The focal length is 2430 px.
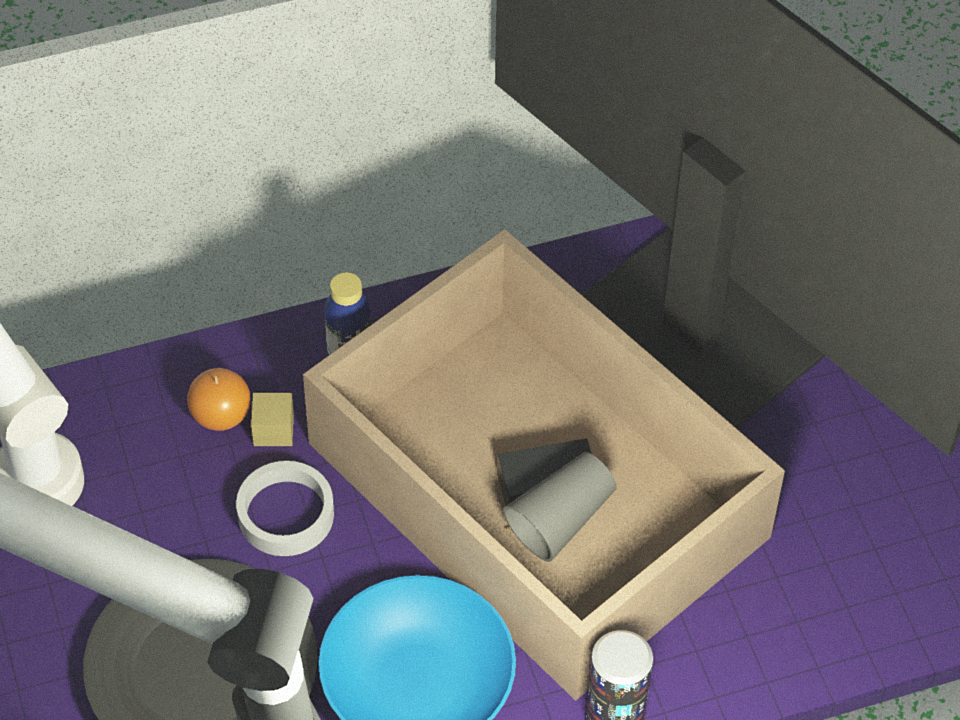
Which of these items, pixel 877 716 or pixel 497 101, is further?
pixel 877 716

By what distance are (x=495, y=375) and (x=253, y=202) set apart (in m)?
0.37

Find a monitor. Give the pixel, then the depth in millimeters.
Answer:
(757, 197), 2253 millimeters

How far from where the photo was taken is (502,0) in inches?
94.68

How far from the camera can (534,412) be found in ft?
7.94

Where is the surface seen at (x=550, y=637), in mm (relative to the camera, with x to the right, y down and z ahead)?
(64, 251, 2199)

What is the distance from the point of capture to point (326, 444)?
2363 millimetres

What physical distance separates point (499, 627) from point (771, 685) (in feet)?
0.85

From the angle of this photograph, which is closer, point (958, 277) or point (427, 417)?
point (958, 277)

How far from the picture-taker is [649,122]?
2.32 m

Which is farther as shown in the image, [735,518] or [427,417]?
[427,417]

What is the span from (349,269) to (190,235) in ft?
0.72

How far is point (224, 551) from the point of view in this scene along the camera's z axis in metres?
2.33

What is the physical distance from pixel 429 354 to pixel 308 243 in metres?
0.34

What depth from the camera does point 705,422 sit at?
228.4 centimetres

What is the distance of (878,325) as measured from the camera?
2.22 meters

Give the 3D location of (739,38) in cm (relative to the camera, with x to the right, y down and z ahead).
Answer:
(22.7, -28.1, 212.7)

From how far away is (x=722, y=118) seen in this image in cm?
222.2

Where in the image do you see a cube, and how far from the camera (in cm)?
[272,419], 237.1 cm
